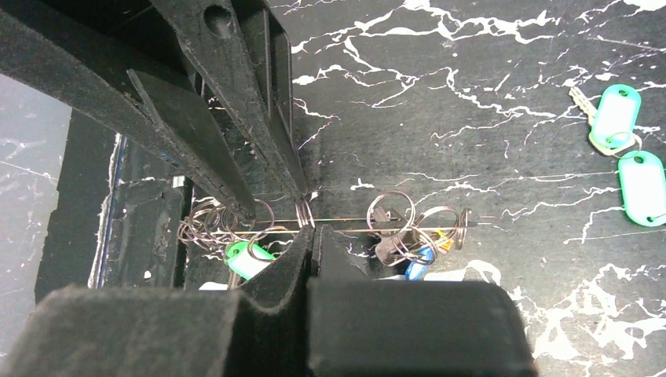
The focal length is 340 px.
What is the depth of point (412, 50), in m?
0.27
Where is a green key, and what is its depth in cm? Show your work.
Pixel: (639, 165)
Endpoints: (638, 152), (650, 226)
Span in the image = sqrt((650 - 638)^2 + (226 - 152)^2) = 75 px
Real span: about 4.8 cm
Depth = focal length * real span / span in the image = 340 * 4.8 / 75 = 21.8 cm
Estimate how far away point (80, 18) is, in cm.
10.8
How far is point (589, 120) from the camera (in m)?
0.23
